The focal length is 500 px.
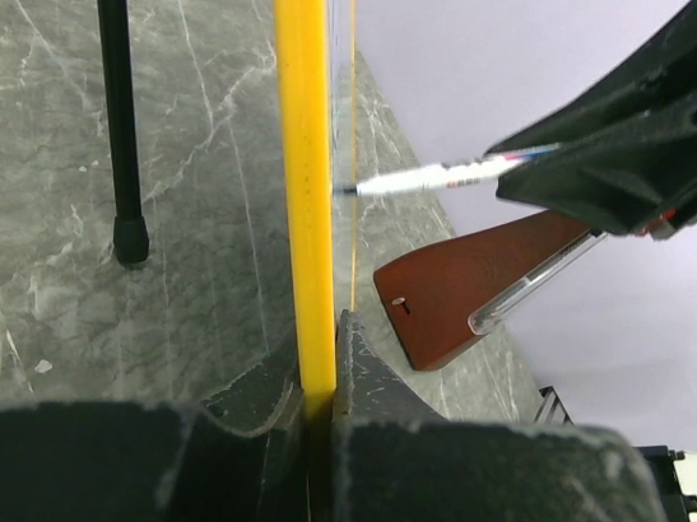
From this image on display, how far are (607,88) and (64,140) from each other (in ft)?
0.94

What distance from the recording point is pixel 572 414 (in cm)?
71.4

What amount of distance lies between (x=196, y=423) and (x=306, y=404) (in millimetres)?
51

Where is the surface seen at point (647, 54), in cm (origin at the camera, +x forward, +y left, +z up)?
(20.8, -12.7, 8.8)

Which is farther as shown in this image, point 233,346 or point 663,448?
point 663,448

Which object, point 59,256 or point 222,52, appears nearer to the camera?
point 59,256

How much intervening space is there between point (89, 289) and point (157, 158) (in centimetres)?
11.6

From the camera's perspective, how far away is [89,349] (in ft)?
0.81

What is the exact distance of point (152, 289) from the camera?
289 mm

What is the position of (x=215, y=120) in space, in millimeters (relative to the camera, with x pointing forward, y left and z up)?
(409, 109, 115)

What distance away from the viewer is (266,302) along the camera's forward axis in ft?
1.18

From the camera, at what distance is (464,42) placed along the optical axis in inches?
28.41

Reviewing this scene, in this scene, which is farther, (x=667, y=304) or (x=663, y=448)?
(x=667, y=304)

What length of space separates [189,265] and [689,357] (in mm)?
634

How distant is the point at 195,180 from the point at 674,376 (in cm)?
64.0

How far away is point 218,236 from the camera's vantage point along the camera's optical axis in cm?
35.1

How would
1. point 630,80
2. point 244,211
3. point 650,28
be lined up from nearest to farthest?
point 630,80, point 244,211, point 650,28

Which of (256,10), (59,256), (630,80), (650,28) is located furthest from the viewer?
(650,28)

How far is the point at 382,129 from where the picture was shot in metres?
0.69

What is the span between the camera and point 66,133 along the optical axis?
0.29 m

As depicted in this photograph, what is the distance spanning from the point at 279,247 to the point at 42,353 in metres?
0.20

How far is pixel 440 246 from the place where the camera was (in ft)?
1.49

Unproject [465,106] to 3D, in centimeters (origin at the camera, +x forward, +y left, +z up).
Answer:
(73.3, -17.3, 22.8)
